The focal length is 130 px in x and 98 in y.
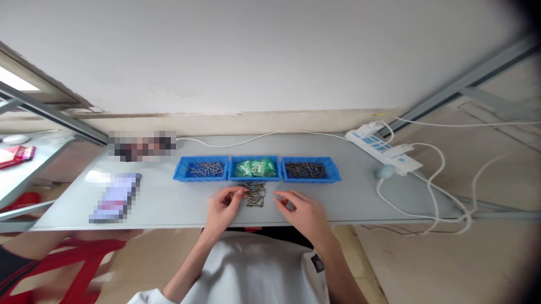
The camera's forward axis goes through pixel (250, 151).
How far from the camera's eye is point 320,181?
36.5 cm

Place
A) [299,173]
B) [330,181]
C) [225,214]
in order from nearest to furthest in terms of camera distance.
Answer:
[225,214]
[330,181]
[299,173]

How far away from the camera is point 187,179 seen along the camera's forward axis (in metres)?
0.38

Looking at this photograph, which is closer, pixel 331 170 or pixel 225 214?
pixel 225 214

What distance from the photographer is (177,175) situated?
374mm

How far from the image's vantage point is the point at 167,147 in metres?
0.46

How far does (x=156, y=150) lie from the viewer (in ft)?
1.47

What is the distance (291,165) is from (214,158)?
0.813ft

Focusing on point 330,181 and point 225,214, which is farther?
point 330,181

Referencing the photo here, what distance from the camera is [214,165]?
0.43m

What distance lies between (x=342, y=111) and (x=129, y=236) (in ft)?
4.93

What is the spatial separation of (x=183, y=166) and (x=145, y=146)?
6.40 inches

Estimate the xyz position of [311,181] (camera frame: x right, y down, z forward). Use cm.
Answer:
(16.9, 10.8, 36.4)

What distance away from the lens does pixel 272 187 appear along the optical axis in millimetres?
384

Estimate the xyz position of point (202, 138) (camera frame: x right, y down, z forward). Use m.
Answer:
(-0.193, -0.068, 0.528)

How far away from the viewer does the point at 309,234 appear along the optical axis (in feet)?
0.84

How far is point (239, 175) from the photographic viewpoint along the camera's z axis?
389 millimetres

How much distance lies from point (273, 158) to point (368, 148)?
338 millimetres

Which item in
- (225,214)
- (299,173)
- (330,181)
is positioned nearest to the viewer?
(225,214)

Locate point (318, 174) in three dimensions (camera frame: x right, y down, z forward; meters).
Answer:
(0.205, 0.090, 0.399)

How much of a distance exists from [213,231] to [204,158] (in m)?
0.25

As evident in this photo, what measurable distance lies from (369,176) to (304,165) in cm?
20.4
